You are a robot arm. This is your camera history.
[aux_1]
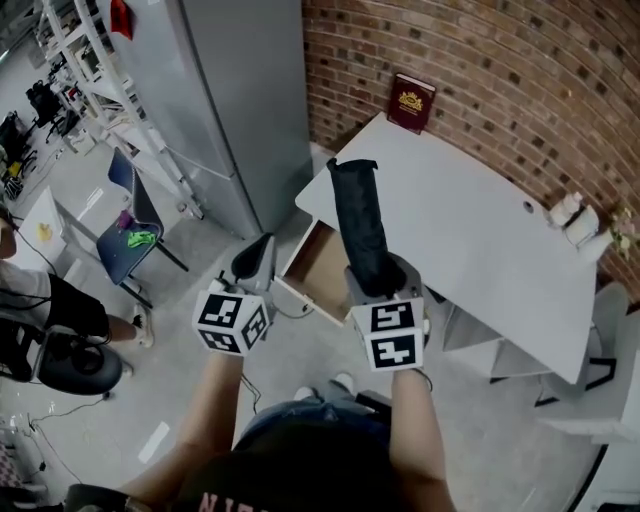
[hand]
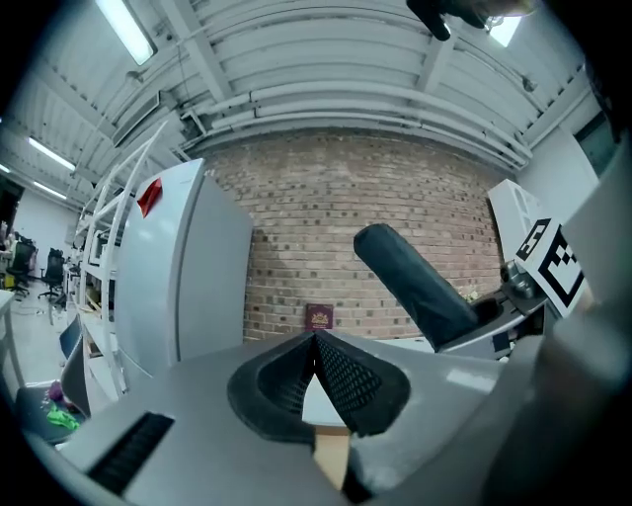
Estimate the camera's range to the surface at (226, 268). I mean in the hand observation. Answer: 69.6 cm.
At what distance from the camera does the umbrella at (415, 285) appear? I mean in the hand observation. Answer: 14.9 cm.
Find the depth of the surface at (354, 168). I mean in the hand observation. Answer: 108.7 cm.
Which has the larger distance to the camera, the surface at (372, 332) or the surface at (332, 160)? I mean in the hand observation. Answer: The surface at (332, 160).
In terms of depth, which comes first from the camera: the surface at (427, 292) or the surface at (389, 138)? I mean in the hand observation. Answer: The surface at (427, 292).
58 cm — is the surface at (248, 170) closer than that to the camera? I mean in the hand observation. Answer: No.
